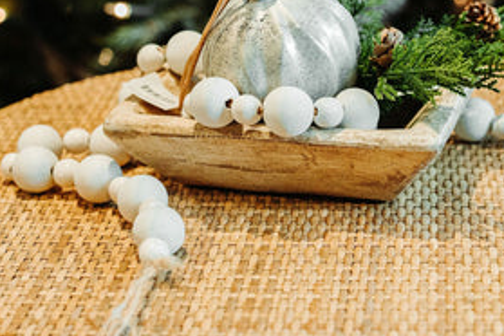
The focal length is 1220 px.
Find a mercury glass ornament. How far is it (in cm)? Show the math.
Location: (282, 38)
Endpoints: (210, 33), (356, 44)
Size in pixels = sqrt((356 - 210)^2 + (44 - 33)^2) = 146 px
Real size ≈ 9.4 cm
Depth = focal length * real size / size in pixels = 1220 * 9.4 / 146 = 78.5 cm
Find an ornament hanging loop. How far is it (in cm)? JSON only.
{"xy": [219, 8], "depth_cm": 80.3}
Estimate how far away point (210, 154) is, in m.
0.795
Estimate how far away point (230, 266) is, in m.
0.750
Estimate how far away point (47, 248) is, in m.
0.775
